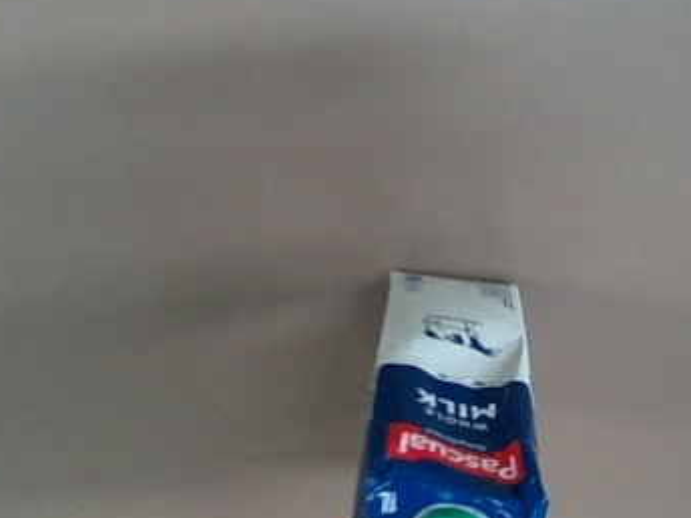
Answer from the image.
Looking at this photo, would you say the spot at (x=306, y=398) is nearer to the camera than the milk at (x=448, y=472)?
Nope
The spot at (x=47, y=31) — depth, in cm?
Roughly 43.1 centimetres.
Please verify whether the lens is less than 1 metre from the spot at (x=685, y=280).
Yep
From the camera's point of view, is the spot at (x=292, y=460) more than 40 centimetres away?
Yep
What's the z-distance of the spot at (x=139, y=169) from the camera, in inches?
Roughly 17.8 inches from the viewpoint.
